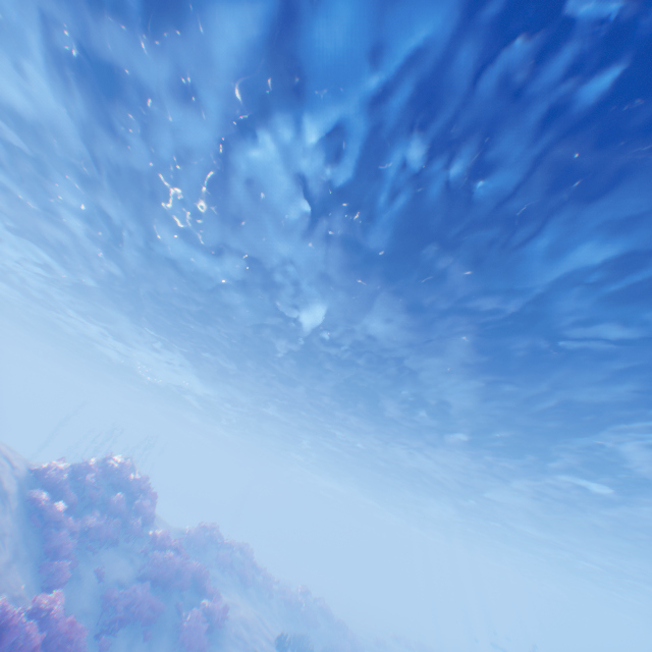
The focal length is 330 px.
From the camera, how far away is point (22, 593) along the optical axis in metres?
8.27

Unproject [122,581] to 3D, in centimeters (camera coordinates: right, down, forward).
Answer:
(-727, 913, 1166)

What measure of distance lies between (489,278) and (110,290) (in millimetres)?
22139

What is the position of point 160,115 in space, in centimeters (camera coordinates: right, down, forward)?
(-481, -611, 947)

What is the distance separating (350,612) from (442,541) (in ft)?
106

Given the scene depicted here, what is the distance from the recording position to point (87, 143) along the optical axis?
1139 cm

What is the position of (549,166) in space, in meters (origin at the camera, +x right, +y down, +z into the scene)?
(4.83, -3.44, 7.04)

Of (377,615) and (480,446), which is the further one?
(377,615)

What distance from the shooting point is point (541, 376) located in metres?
12.7

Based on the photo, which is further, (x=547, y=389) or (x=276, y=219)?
(x=547, y=389)

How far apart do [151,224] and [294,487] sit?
245ft

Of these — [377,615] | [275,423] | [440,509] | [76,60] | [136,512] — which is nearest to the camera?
[76,60]

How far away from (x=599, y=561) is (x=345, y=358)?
36.5 metres

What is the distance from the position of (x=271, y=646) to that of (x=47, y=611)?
36.1ft

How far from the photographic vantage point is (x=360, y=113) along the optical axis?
7539mm

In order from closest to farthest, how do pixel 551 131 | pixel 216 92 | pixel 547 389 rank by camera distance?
pixel 551 131 → pixel 216 92 → pixel 547 389

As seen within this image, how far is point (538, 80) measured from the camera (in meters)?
6.03

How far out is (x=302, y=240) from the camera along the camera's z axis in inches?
452

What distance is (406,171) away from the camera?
822 cm

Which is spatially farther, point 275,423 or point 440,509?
point 440,509

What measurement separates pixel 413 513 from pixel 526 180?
51.3 meters

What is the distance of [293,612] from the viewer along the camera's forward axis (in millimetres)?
22062

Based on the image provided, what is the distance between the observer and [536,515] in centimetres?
2728
